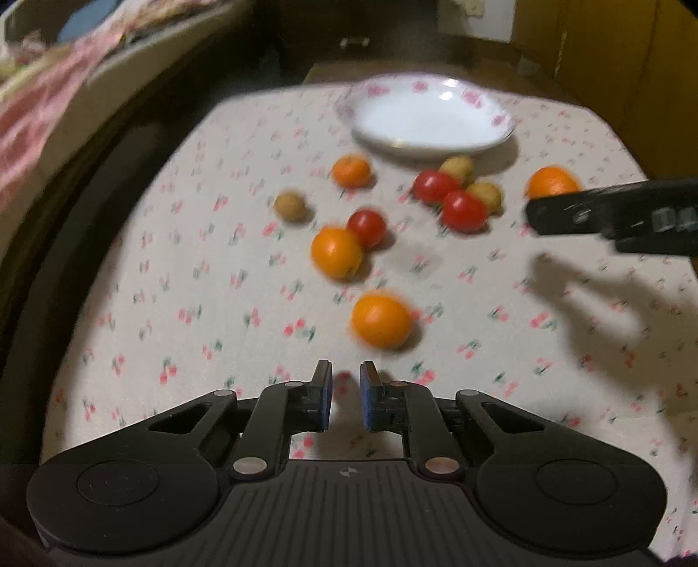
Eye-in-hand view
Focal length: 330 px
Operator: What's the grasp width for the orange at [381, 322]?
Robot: 1.3 in
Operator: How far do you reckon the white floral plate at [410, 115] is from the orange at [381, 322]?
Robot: 10.6 in
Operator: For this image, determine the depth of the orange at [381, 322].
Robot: 6.8 in
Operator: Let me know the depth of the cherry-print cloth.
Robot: 8.6 in
